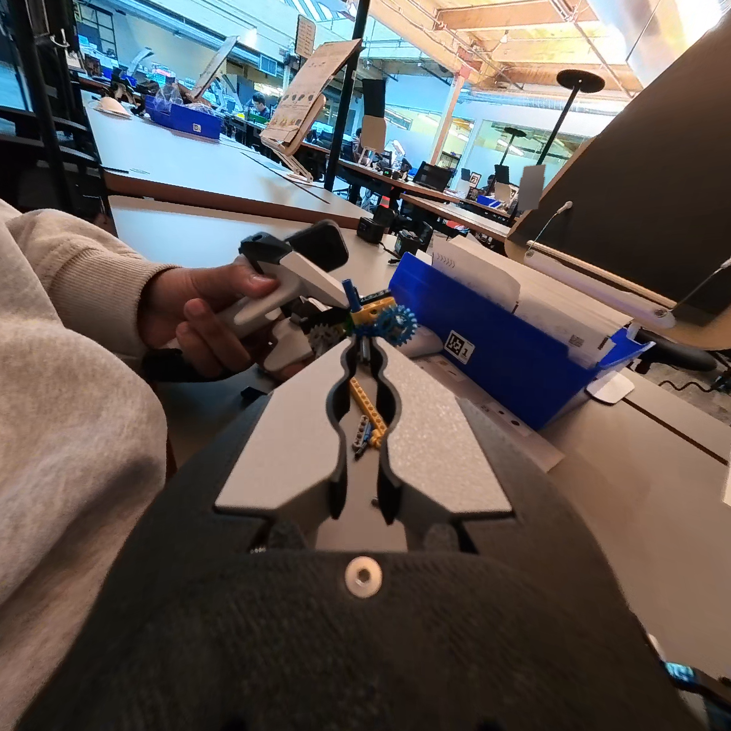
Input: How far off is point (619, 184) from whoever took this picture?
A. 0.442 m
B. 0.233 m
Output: A
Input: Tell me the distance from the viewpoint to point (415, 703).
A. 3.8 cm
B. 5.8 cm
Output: A
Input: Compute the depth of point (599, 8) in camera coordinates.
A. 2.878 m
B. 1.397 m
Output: A
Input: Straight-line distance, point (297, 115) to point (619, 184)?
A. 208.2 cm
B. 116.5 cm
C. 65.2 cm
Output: B
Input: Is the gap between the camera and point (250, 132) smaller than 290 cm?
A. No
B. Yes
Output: A
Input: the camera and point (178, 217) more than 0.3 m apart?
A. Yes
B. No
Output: A
